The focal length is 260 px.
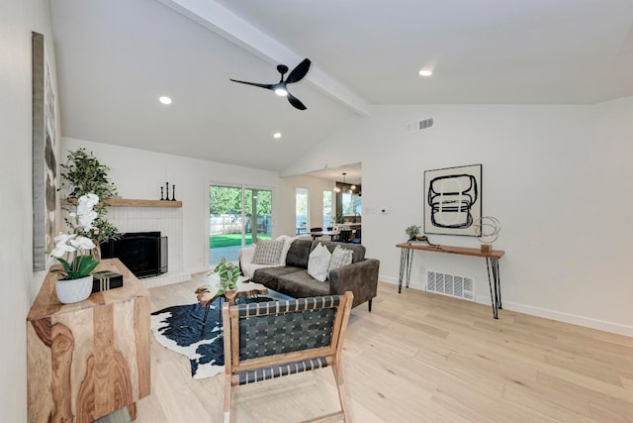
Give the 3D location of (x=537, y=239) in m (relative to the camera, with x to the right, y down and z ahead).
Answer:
(2.94, 0.37, 3.40)

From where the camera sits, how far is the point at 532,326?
310cm

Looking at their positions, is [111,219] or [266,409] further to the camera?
[111,219]

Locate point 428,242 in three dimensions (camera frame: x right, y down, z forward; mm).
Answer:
(1882, 514, 4297)

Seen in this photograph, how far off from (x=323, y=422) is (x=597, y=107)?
14.3 ft

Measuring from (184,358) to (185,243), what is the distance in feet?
11.6

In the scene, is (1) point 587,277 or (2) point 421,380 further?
(1) point 587,277

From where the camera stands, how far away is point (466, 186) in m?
3.97

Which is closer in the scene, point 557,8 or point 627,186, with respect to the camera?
point 557,8

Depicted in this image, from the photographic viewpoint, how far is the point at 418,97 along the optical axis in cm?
404

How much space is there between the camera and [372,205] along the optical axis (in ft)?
16.8

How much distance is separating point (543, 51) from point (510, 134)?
169cm

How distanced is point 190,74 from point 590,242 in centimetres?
555

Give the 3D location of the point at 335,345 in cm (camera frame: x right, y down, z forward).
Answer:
(12, 83, 159)

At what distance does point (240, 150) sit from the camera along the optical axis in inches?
230

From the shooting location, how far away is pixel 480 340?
277 centimetres

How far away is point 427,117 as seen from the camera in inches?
172

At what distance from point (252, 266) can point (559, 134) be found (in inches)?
181

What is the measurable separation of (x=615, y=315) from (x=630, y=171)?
5.34 ft

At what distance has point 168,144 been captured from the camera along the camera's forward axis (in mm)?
4988

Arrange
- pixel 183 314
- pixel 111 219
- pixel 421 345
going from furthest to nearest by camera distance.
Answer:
pixel 111 219 → pixel 183 314 → pixel 421 345

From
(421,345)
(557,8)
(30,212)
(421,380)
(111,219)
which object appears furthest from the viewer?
(111,219)

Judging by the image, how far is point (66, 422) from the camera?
1435mm
